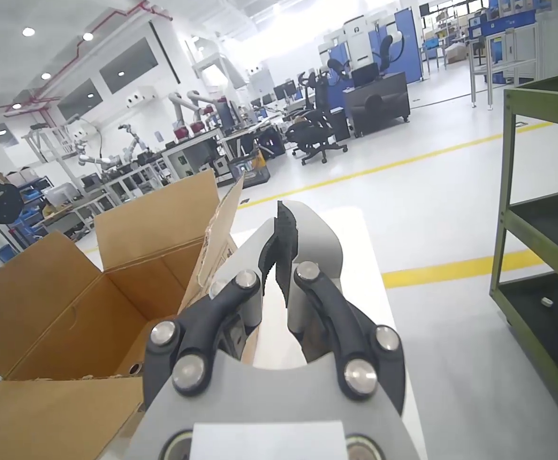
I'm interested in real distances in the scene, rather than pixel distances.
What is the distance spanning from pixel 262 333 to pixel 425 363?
0.696 meters

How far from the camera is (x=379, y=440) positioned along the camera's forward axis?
0.050 m

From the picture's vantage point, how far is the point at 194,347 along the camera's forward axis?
65 millimetres

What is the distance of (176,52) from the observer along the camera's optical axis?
4.128 meters

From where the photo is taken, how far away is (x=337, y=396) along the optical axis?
57 millimetres

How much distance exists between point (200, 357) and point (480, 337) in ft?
3.259

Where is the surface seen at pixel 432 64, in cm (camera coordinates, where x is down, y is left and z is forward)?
(-330.2, -306.8, 415.0)

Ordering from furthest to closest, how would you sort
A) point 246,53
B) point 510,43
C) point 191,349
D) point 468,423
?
point 246,53
point 510,43
point 468,423
point 191,349

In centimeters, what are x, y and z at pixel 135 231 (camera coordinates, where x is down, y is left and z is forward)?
(0.3, 26.3, 41.2)

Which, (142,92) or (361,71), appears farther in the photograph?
(142,92)

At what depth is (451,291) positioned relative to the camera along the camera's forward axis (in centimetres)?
87.2

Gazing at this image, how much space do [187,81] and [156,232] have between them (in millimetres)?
5143

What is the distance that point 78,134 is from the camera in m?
4.903

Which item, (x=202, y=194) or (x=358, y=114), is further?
(x=358, y=114)

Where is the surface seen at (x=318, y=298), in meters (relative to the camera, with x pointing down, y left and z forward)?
(0.024, -0.013, 0.080)

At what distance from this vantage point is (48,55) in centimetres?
371.6

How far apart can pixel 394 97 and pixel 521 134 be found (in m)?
1.728

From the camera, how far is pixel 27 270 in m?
0.316

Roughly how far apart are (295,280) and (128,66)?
6.462 m

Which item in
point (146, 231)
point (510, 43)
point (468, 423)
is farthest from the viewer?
point (510, 43)

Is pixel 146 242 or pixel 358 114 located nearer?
pixel 146 242

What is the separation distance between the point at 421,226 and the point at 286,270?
135.5 centimetres

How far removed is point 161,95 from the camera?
179.48 inches
